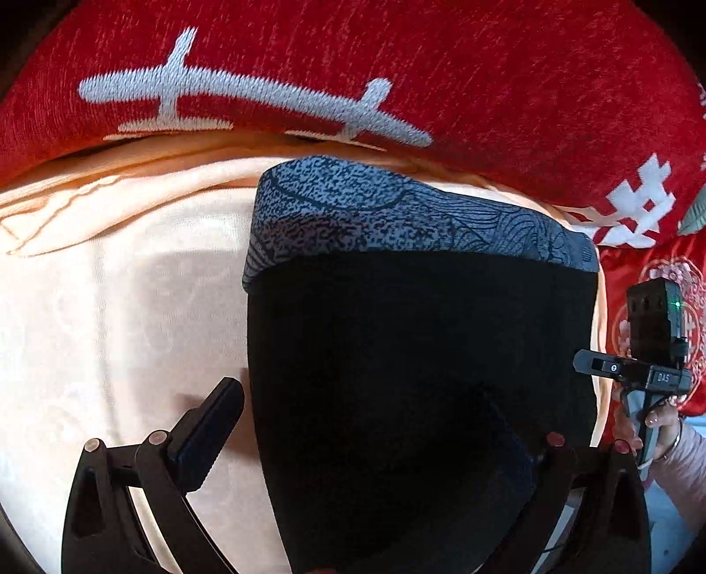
Compare the depth of the point at <175, 122> and the point at <215, 320>. Which is farther? Reply in plain English.

It's the point at <215, 320>.

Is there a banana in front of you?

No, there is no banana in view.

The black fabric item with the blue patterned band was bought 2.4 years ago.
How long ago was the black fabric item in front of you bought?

2.4 years ago

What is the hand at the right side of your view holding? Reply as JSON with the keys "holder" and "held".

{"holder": "hand", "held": "black gripper device"}

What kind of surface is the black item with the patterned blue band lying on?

A cream-coloured sheet

